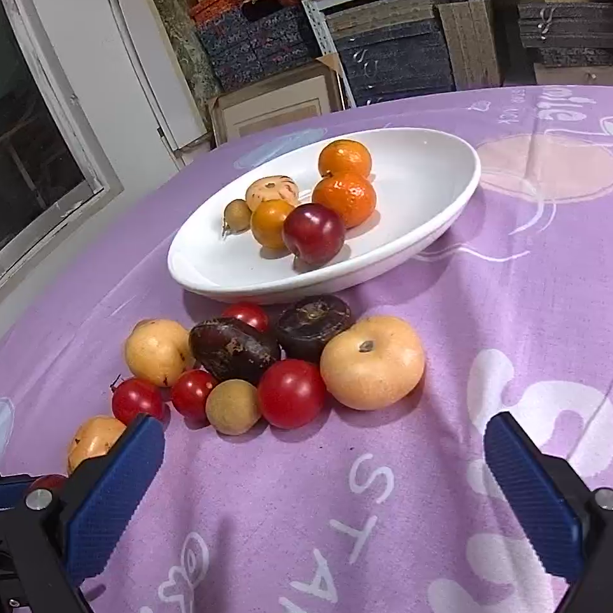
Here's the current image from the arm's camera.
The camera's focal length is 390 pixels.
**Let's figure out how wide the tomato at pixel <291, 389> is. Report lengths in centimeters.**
3.0 cm

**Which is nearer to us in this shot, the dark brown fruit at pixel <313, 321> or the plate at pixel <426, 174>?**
The dark brown fruit

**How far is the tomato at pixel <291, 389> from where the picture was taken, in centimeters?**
16.6 cm

